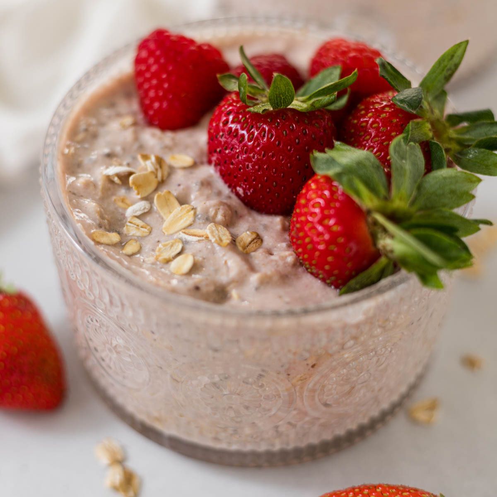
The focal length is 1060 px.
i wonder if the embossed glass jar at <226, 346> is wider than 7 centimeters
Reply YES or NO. YES
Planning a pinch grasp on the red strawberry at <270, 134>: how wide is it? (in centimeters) about 2.5 centimeters
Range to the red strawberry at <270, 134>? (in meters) about 0.234 meters
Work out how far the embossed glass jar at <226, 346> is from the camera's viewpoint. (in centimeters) about 22.2 centimeters
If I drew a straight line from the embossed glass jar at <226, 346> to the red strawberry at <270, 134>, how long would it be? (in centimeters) about 4.8 centimeters
